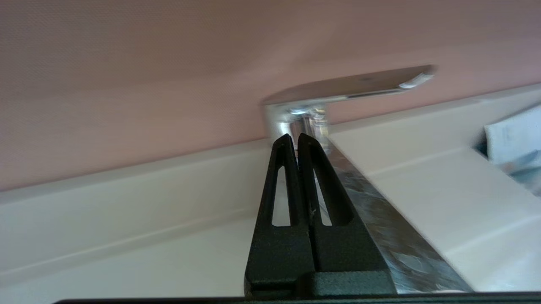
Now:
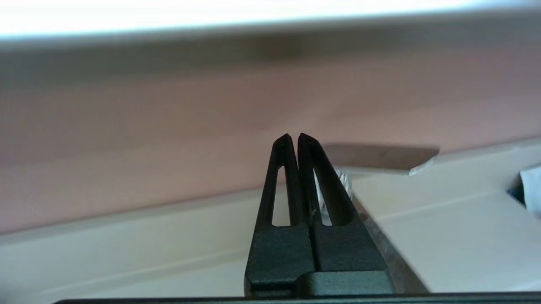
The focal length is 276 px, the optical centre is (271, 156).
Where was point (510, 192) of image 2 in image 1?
[476, 147]
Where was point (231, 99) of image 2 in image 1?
[192, 33]
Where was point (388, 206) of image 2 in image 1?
[363, 163]
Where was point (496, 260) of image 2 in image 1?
[466, 208]
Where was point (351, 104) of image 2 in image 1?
[326, 46]
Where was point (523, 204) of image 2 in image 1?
[487, 158]
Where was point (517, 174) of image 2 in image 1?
[482, 129]
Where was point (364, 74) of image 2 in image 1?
[341, 10]
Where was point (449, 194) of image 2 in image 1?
[421, 150]
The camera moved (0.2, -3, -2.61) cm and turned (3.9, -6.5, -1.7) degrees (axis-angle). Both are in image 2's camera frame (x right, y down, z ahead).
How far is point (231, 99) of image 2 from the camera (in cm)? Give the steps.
In image 1: (192, 33)
Lens distortion: small
With the camera's turn undone = (192, 33) rotated by (-3.9, 6.5, 1.7) degrees = (230, 56)
Shift in y = 56 - 99 = -43 px
Pixels from centre = 56 - 156 = -100 px
Depth = (focal length * move down - pixels from centre * move ahead) / shift = (276 * (-3) - (-100) * (-2.61)) / (-43) = (-828 - 261) / (-43) = -1089 / (-43) = 25.3 cm
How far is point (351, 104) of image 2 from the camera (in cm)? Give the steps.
In image 1: (326, 46)
Lens distortion: small
With the camera's turn undone = (326, 46) rotated by (-3.9, 6.5, 1.7) degrees = (361, 66)
Shift in y = 66 - 104 = -38 px
Pixels from centre = 66 - 156 = -90 px
Depth = (focal length * move down - pixels from centre * move ahead) / shift = (276 * (-3) - (-90) * (-2.61)) / (-38) = (-828 - 234.9) / (-38) = -1062.9 / (-38) = 28.0 cm
